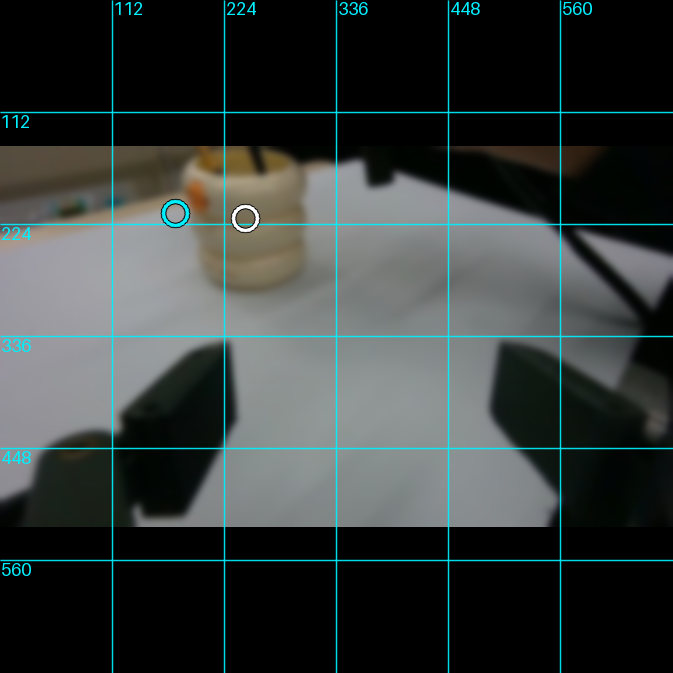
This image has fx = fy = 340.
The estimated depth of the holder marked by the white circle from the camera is 26.4 cm.
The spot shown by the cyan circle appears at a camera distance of 43.6 cm.
